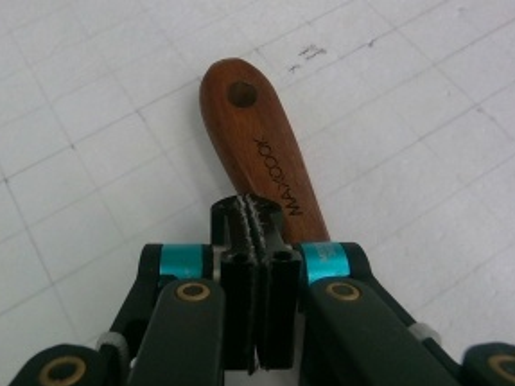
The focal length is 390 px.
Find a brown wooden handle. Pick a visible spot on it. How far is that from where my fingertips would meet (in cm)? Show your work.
Where the fingertips would meet: at (233, 237), depth ~ 11.2 cm
Brown wooden handle: at (261, 135), depth ~ 9.6 cm
Forward = object depth - fingertip depth = 9.6 - 11.2 = -1.6 cm
Right of the fingertips ~ 0.6 cm
Down from the fingertips ~ -2.6 cm
Straight-line distance = sqrt(forward**2 + right**2 + down**2) = sqrt((-1.6)**2 + 0.6**2 + (-2.6)**2) = 3.1 cm
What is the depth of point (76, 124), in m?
0.129
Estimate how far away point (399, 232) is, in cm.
11.0
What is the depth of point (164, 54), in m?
0.138
